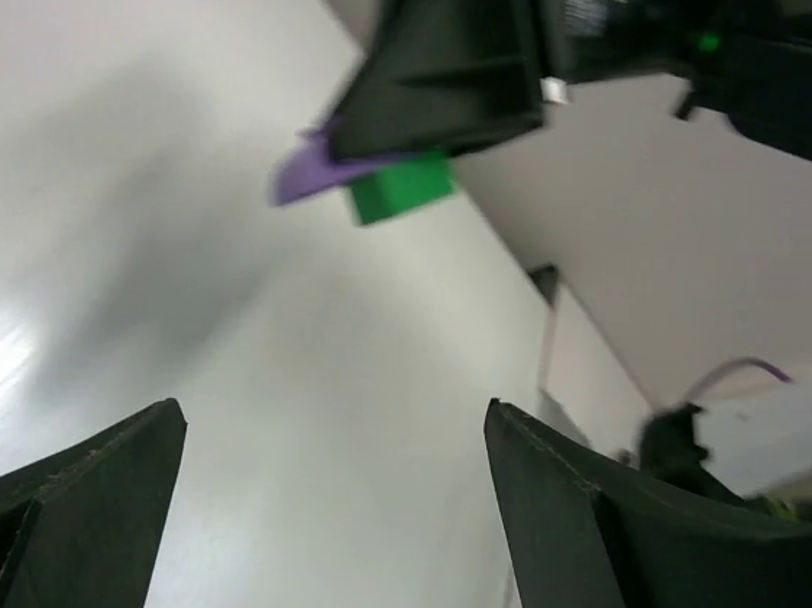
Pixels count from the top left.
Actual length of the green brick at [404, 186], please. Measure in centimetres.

About 3.9 centimetres.

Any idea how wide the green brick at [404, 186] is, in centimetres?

About 1.7 centimetres.

